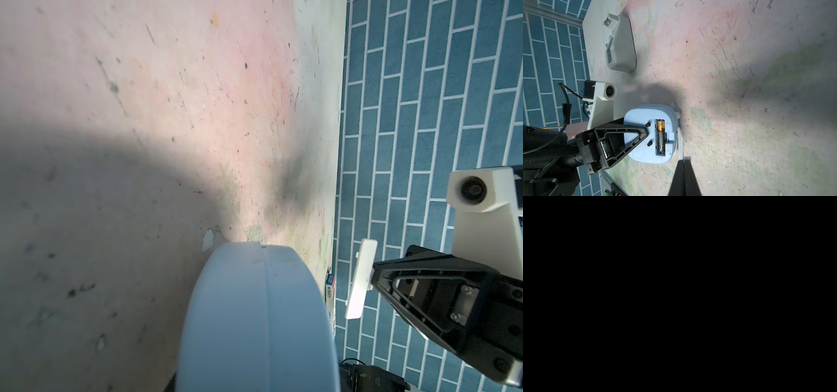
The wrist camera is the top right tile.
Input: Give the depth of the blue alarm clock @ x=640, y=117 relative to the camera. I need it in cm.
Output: About 18.6 cm.
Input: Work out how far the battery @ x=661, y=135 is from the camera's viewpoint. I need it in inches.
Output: About 6.9 in.
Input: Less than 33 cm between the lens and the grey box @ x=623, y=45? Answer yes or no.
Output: Yes.
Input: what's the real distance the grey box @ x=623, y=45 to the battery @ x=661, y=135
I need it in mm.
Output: About 217 mm.
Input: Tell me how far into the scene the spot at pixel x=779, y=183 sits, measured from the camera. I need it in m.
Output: About 0.125 m.
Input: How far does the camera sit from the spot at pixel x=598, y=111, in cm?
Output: About 22.2 cm.
